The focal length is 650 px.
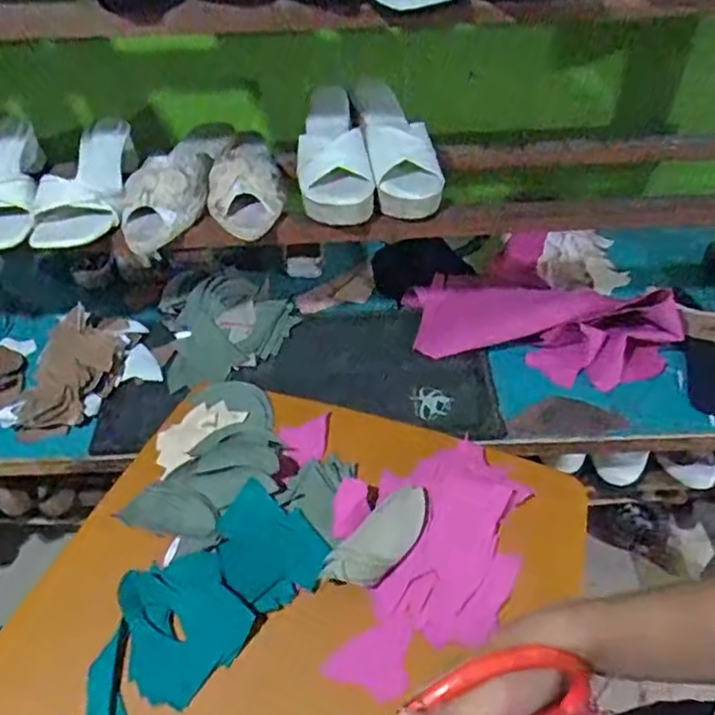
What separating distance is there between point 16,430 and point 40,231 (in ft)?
0.98

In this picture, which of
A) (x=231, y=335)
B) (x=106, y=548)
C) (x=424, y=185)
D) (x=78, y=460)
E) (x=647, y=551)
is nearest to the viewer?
(x=106, y=548)

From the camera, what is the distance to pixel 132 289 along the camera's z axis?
1.11 m

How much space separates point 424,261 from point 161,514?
2.187 ft

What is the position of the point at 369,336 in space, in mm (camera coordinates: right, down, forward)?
(18, -32, 1013)

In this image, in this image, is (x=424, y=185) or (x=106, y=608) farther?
(x=424, y=185)

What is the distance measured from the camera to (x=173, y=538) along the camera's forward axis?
25.58 inches

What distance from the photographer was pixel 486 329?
38.14 inches

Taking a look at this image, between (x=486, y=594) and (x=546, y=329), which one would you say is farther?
(x=546, y=329)

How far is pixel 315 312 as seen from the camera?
1065 mm

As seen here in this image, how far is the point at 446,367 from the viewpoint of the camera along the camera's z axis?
96.7cm

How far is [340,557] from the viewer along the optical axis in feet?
1.94

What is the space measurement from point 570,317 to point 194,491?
1.908 ft

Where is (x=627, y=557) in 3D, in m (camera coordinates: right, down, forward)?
(0.577, 0.427, 1.383)

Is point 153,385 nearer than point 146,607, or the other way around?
point 146,607

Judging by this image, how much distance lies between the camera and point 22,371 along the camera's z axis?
101.1cm

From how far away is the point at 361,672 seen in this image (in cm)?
54.3

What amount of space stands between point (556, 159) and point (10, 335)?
0.88 metres

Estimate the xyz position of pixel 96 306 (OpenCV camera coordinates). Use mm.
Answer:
(-446, -87, 1105)

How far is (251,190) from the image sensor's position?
2.478 feet

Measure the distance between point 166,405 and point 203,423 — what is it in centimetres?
18.0

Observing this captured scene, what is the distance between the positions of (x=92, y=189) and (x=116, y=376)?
0.28 m

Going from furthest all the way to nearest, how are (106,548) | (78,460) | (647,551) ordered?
(647,551), (78,460), (106,548)
